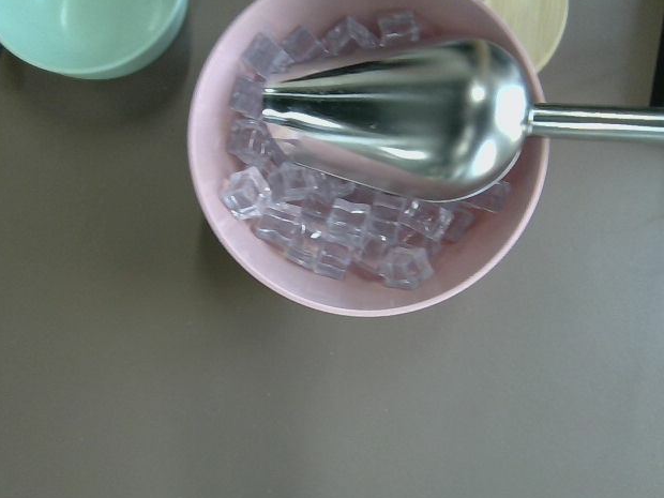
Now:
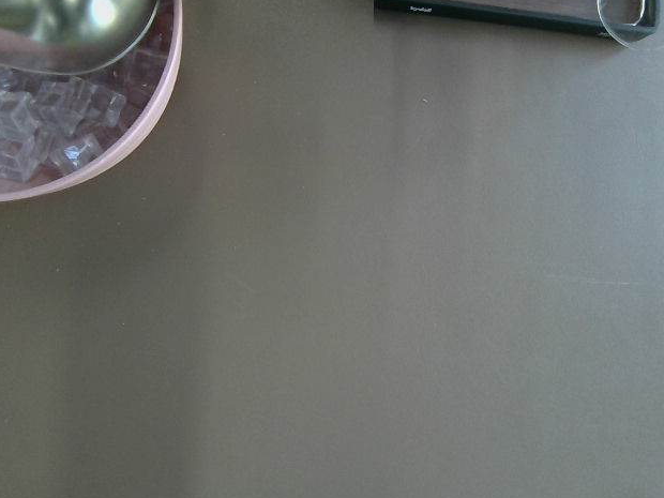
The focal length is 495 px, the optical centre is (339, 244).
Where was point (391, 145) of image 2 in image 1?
[661, 264]
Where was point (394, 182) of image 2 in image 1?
[662, 300]
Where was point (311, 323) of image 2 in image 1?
[572, 431]
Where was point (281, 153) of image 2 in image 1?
[556, 264]
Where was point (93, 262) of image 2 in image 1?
[377, 352]
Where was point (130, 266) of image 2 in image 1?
[409, 358]
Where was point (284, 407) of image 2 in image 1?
out of view
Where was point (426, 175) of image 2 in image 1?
out of view
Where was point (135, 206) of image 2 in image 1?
hidden
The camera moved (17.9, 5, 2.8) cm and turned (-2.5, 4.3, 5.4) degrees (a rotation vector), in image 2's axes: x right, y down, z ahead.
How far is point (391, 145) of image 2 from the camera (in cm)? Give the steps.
In image 1: (661, 264)
Lens distortion: small
With the camera's turn undone = (661, 264) rotated by (2.5, -4.3, -5.4) degrees = (610, 215)
Shift in x = 610 − 391 = 219 px
Pixels from centre = 610 − 339 = 271 px
Depth = (focal length × move right − pixels from centre × move ahead) ÷ shift = (495 × 17.9 − 271 × 2.8) ÷ 219 = (8860.5 − 758.8) ÷ 219 = 8101.7 ÷ 219 = 37.0 cm
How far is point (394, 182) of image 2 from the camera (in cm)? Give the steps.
In image 1: (662, 300)
Lens distortion: small
With the camera's turn undone = (662, 300) rotated by (2.5, -4.3, -5.4) degrees = (613, 249)
Shift in x = 613 − 394 = 219 px
Pixels from centre = 613 − 339 = 274 px
Depth = (focal length × move right − pixels from centre × move ahead) ÷ shift = (495 × 17.9 − 274 × 2.8) ÷ 219 = (8860.5 − 767.2) ÷ 219 = 8093.3 ÷ 219 = 37.0 cm
